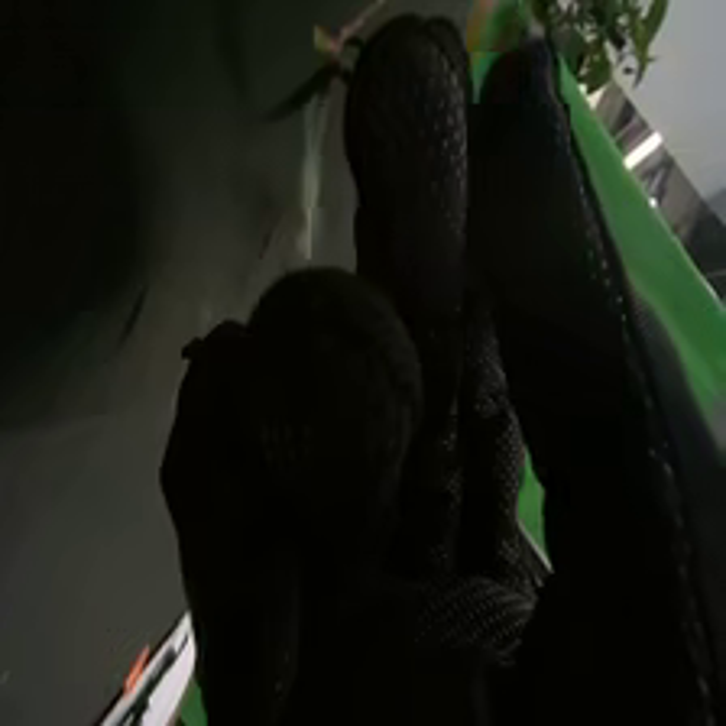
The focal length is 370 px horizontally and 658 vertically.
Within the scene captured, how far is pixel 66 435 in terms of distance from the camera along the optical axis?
0.091 meters

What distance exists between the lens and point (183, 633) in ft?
0.881

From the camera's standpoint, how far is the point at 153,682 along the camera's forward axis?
252 millimetres

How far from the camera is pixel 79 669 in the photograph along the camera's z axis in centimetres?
15.4

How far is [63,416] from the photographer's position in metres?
0.088

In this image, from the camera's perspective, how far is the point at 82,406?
92 mm
